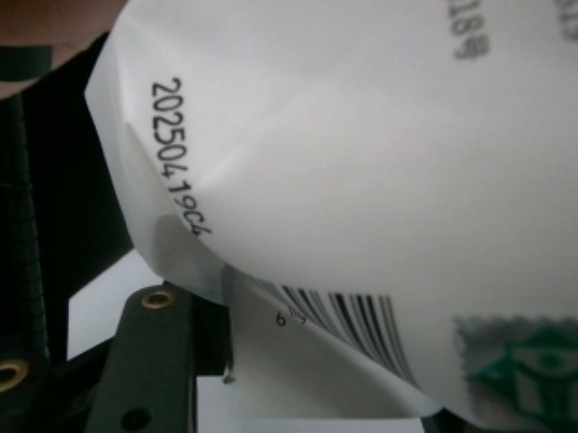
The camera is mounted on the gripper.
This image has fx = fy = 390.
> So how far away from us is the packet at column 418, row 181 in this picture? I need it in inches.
Approximately 2 inches.
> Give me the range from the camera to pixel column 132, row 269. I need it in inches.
Roughly 15 inches.
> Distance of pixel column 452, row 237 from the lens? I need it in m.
It's roughly 0.05 meters from the lens.
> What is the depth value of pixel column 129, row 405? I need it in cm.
Estimated at 6 centimeters.
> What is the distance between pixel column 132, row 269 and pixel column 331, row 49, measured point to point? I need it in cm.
Estimated: 36 centimeters.
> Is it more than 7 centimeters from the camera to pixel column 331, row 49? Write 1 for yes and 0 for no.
0
